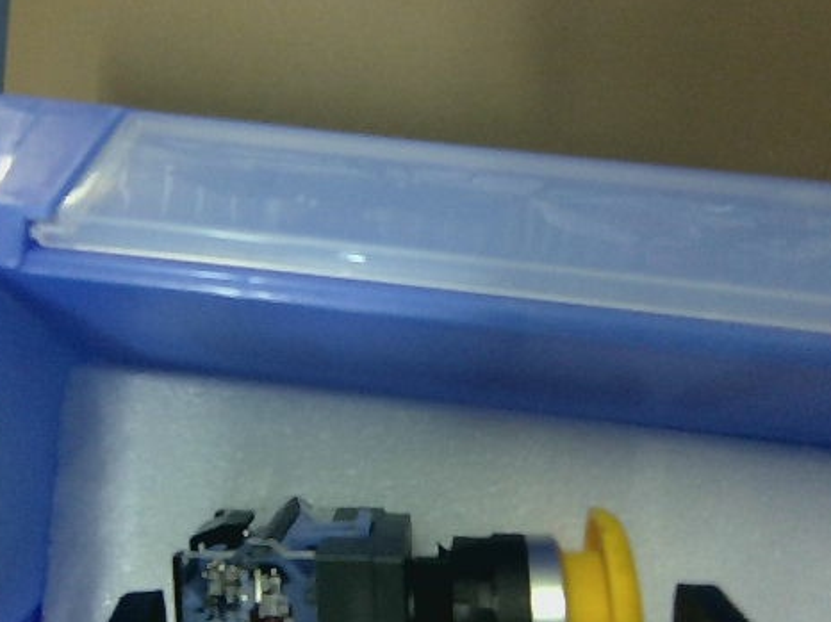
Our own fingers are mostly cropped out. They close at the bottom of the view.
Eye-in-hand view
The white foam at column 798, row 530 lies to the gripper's right.
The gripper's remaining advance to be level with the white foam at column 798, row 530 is 1cm.
